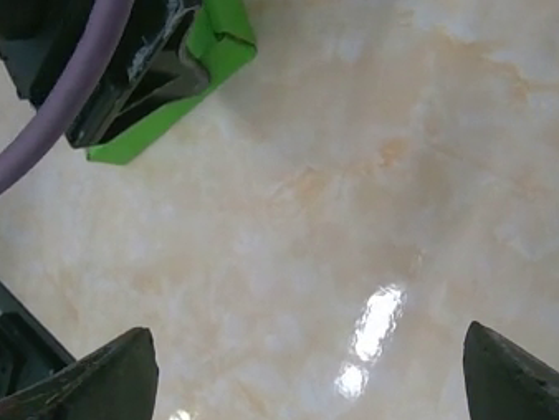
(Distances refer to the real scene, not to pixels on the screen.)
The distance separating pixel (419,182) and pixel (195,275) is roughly 0.147 metres.
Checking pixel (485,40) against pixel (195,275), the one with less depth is pixel (485,40).
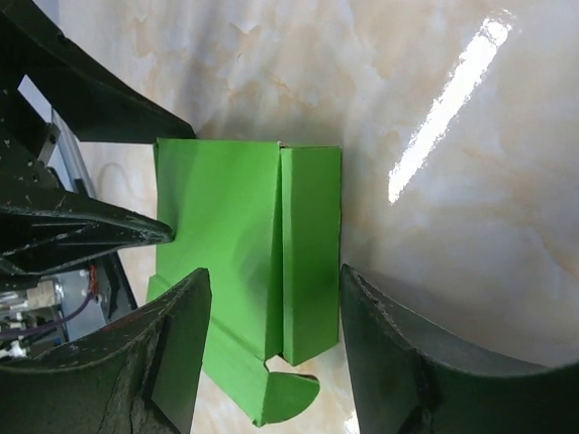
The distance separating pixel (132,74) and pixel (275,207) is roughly 0.249 metres.
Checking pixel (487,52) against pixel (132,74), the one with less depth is pixel (487,52).
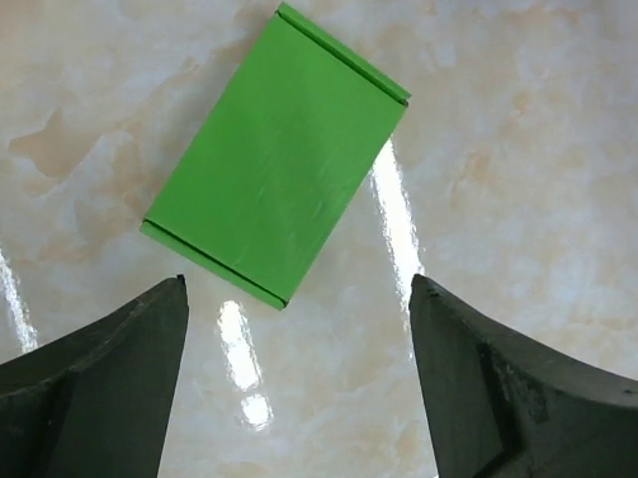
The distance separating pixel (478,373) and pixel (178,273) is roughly 0.197 metres.
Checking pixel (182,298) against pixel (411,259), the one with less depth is pixel (182,298).
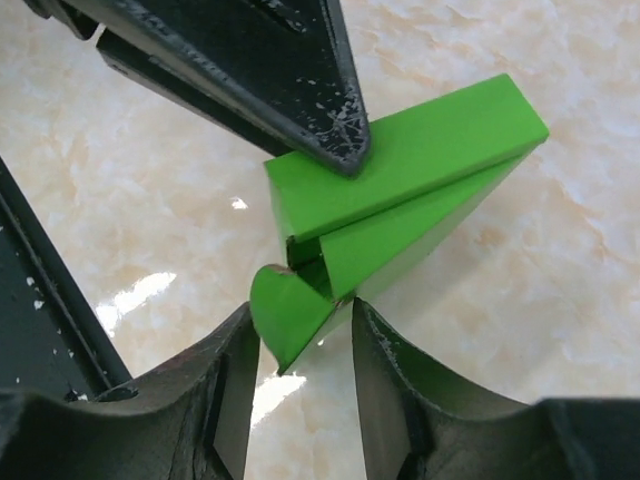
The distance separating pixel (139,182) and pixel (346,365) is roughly 0.175 metres.
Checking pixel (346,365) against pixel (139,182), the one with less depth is pixel (346,365).
